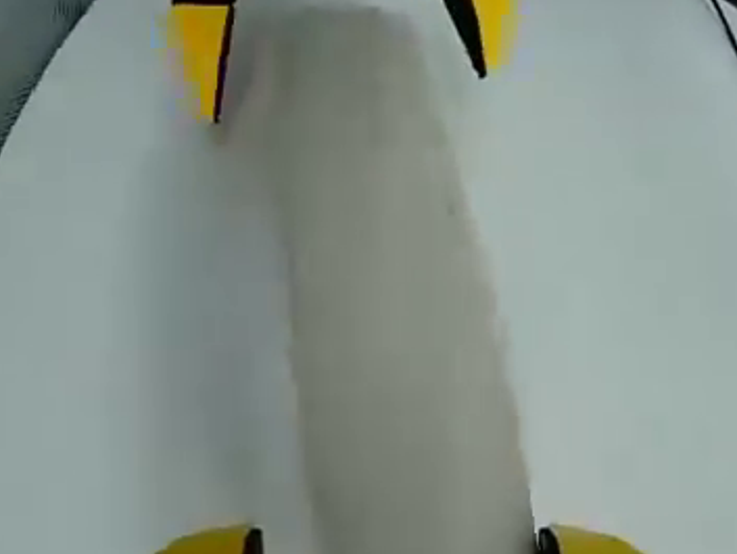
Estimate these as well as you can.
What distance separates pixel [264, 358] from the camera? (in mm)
141 mm
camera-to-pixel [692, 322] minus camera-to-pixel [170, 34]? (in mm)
-42 mm
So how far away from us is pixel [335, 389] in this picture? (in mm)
137 mm
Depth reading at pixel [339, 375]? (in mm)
139 mm
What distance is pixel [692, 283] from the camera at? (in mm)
172 mm
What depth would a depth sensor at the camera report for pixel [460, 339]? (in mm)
146 mm
